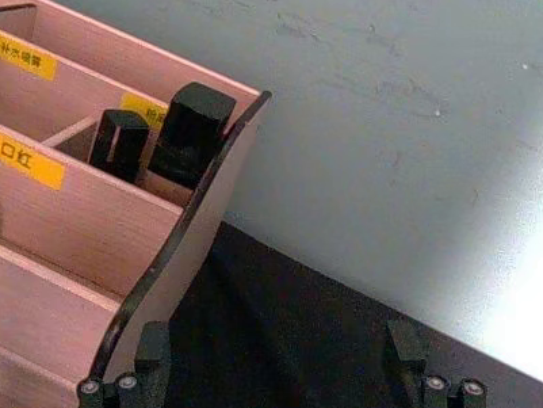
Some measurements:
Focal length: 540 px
What is the distance between the camera and point (443, 269) in millimetres? Just the number. 426
What depth does the camera see point (77, 44) at in millimetres? Just the number. 339
need distance point (77, 44) to point (26, 48)
[millimetres] Just the number. 51
Point (12, 255) and point (121, 134): distance in millimetres? Just the number. 80
